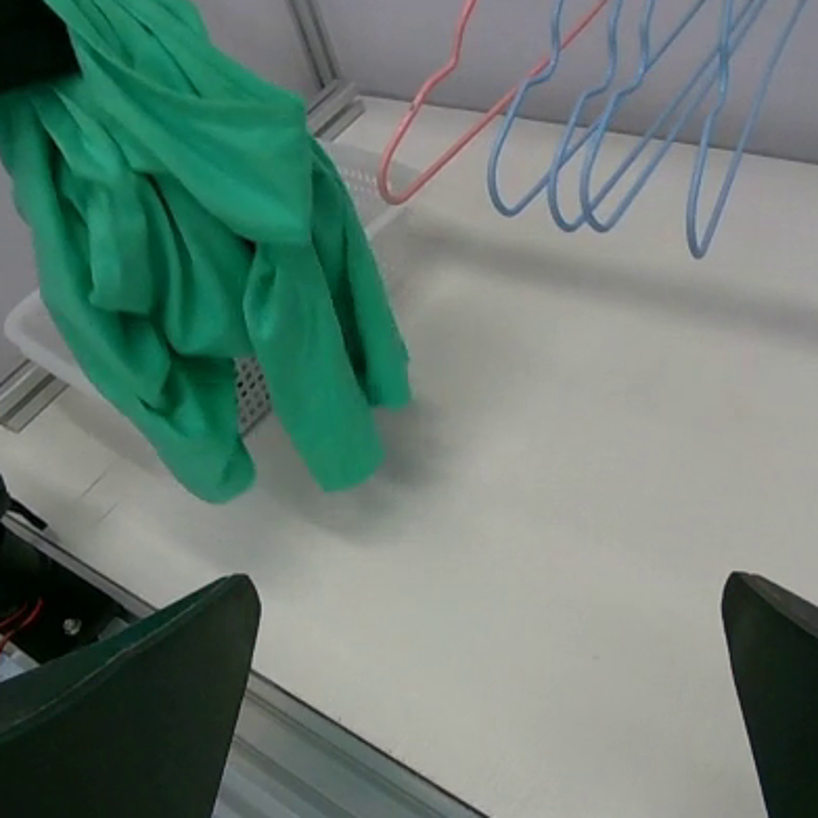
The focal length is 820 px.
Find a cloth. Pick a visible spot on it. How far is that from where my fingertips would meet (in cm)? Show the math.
Where the fingertips would meet: pixel (486, 590), depth ≈ 14.9 cm
Cloth: pixel (183, 201), depth ≈ 42.1 cm
Forward = object depth − fingertip depth = 42.1 − 14.9 = 27.2 cm
Right of the fingertips ≈ -16.0 cm
Down from the fingertips ≈ -16.9 cm
Distance = √(forward² + right² + down²) = √(27.2² + (-16.0)² + (-16.9)²) = 35.8 cm
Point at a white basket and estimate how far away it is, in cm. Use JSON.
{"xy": [28, 327], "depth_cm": 74.9}
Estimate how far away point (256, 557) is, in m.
0.66
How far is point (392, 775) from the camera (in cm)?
52.9
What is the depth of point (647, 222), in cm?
82.2
